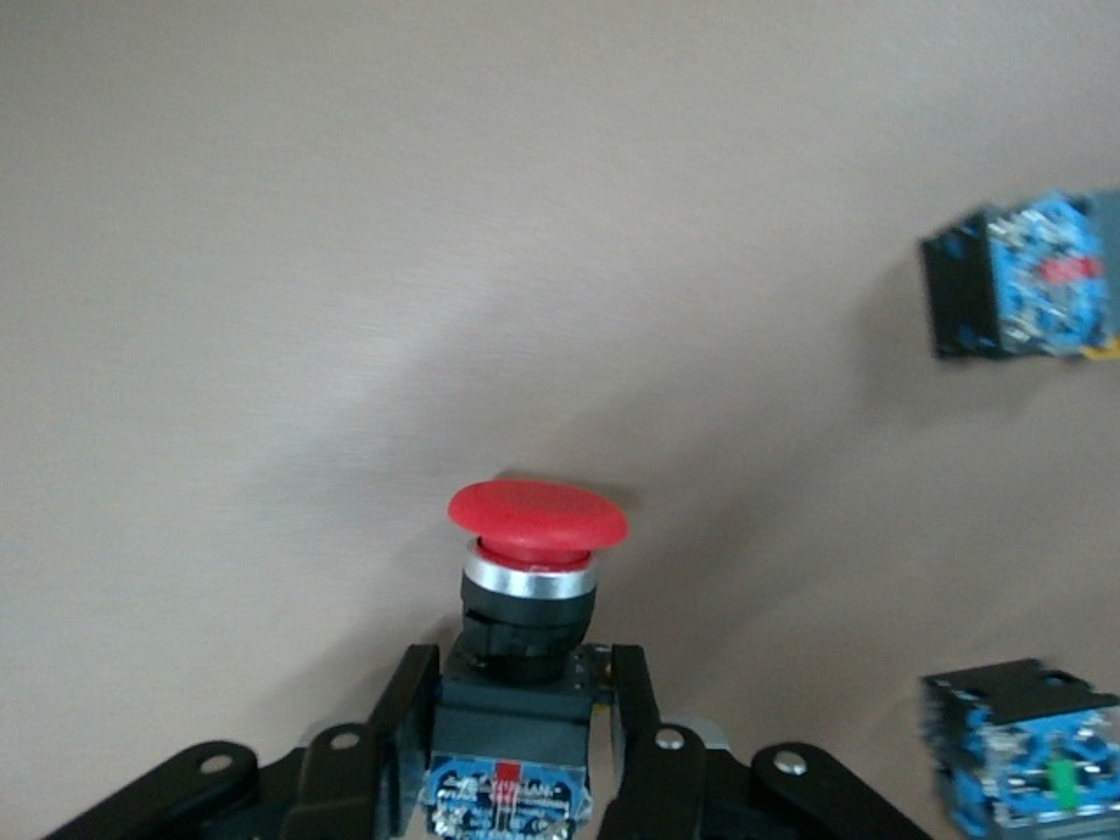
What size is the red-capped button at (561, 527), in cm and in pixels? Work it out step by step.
True size ~ 3.8 cm
Edges: (448, 511), (625, 536)
Size in pixels = sqrt((625 - 448)**2 + (536 - 511)**2) = 179 px
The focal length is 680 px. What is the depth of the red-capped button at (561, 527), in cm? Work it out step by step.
Distance from the camera = focal length * true size / size in pixels = 680 * 3.8 / 179 = 14.4 cm
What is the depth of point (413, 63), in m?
0.168
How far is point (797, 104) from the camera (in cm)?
17.4
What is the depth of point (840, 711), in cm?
17.9
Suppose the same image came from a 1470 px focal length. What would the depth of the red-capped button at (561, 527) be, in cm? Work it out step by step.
Distance from the camera = focal length * true size / size in pixels = 1470 * 3.8 / 179 = 31.2 cm
